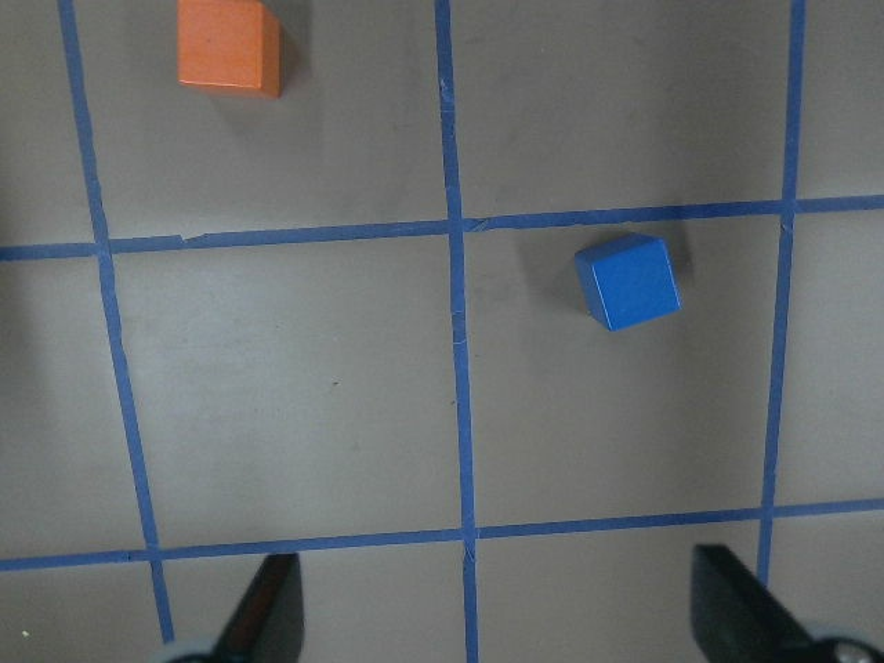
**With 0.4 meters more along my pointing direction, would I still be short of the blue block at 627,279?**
No.

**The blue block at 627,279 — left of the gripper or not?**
No.

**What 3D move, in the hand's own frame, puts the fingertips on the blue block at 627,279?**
0.103 meters to the right, 0.066 meters up, 0.262 meters forward.

